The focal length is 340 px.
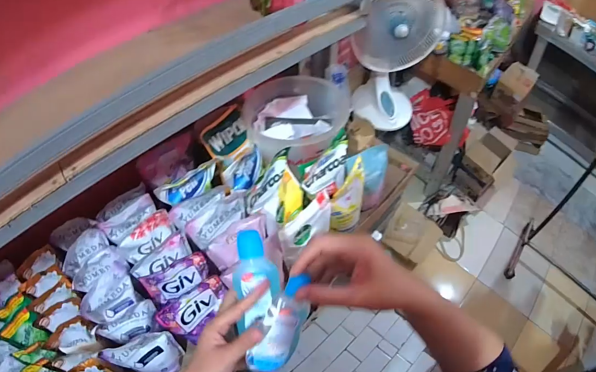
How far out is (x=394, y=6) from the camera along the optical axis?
37.09 inches

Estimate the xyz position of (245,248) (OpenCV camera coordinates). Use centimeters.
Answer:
(-5.7, 7.0, 36.6)

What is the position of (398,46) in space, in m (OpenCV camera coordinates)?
(0.375, -0.486, 1.095)

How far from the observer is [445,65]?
1195mm

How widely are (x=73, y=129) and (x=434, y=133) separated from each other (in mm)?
1409

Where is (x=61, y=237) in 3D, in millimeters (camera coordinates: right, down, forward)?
(-520, 133, 610)

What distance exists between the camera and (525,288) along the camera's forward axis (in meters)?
1.440

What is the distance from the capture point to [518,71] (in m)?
1.774

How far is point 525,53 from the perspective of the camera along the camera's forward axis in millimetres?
1883

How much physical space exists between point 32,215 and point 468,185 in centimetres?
192.6

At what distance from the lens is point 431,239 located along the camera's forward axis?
1577 millimetres

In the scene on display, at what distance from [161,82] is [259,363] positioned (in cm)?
36.7

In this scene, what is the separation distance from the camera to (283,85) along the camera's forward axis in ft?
2.756

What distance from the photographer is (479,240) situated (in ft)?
5.222

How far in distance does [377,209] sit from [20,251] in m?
0.864

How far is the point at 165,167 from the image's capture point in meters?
0.741
